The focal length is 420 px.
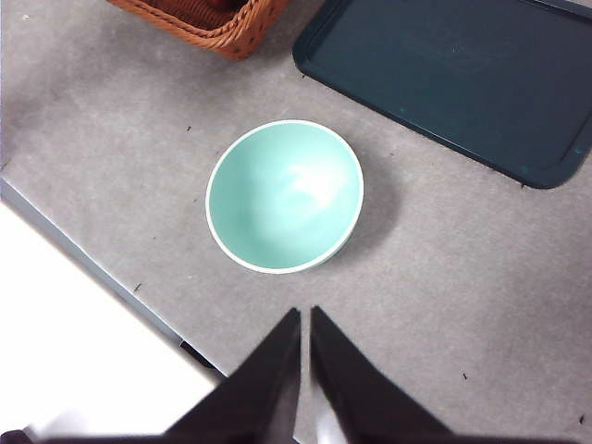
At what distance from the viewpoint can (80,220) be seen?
40.6 cm

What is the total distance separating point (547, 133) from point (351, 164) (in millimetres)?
159

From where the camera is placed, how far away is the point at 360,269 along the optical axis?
1.092 ft

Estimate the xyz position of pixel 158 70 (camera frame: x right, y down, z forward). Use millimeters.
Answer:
(-153, -159, 443)

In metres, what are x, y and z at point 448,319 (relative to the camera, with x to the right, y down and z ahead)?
(0.106, 0.073, 0.307)

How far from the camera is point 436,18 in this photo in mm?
383

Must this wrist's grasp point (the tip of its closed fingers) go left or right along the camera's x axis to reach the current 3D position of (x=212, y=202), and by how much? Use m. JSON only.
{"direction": "left", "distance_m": 0.071}

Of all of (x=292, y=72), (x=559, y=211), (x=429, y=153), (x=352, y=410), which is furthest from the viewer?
(x=292, y=72)

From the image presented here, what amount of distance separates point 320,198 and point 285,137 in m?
0.060

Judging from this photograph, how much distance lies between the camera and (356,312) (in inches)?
12.72

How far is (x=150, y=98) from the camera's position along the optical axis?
0.434m

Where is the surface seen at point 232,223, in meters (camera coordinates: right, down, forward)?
(-0.057, 0.002, 0.337)

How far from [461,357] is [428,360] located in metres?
0.022

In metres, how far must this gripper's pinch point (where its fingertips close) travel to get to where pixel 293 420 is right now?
0.028

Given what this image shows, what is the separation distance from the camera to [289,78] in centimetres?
40.4

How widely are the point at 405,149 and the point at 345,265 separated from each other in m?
0.112

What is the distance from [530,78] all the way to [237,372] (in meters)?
0.360

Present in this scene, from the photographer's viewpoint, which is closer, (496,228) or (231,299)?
(496,228)

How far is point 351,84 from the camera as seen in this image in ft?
1.251

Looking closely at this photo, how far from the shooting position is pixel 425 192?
0.340m

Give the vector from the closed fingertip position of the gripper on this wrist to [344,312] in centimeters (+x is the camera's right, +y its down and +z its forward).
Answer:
(3.1, 4.2, 20.2)

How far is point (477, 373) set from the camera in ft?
0.959

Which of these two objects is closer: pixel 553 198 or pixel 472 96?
pixel 553 198

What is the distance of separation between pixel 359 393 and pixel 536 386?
265mm

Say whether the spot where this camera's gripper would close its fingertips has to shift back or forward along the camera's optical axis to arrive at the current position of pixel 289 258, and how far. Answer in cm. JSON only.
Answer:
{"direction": "forward", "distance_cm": 21.2}

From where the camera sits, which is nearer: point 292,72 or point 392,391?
point 392,391

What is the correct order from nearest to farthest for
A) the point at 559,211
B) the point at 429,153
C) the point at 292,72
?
1. the point at 559,211
2. the point at 429,153
3. the point at 292,72
